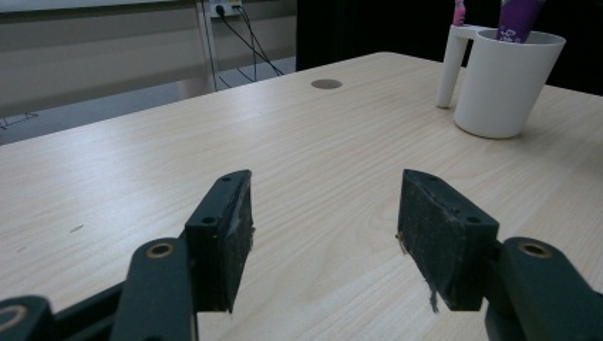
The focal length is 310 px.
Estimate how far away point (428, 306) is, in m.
0.170
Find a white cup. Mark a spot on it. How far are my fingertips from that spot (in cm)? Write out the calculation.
Where the fingertips would meet: at (327, 191), depth ~ 11.4 cm
White cup: at (509, 67), depth ~ 28.2 cm
Ahead = object depth - fingertip depth = 28.2 - 11.4 = 16.8 cm
Right of the fingertips ~ 18.2 cm
Down from the fingertips ~ -10.3 cm
Straight-line distance = sqrt(ahead**2 + right**2 + down**2) = sqrt(16.8**2 + 18.2**2 + (-10.3)**2) = 26.8 cm
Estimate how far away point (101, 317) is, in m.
0.060
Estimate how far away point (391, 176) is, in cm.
27.3
